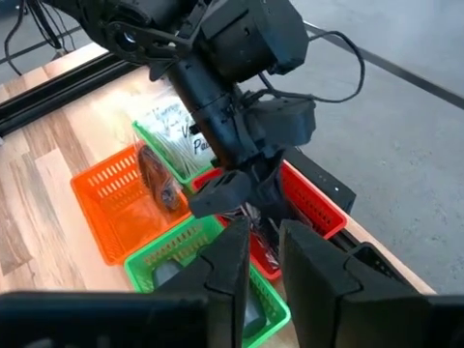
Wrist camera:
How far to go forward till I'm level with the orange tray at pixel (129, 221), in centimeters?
28.6
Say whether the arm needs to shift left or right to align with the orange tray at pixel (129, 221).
left
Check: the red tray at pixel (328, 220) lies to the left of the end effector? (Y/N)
N
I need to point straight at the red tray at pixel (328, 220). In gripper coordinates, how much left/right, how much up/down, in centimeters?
right: 9.5, down: 11.8
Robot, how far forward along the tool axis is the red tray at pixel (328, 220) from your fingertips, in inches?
8.6
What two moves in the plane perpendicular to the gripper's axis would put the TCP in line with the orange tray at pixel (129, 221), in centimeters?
left: 15.8, down: 15.7
